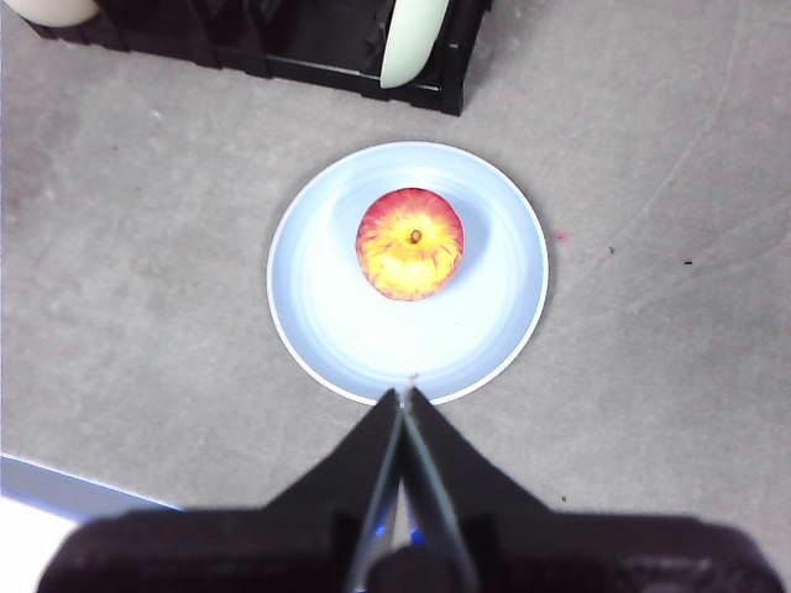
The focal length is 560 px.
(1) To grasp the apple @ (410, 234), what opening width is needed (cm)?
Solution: 7.2 cm
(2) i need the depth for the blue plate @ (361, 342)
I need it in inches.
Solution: 16.0 in
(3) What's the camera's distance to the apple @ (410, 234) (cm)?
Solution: 35.5 cm
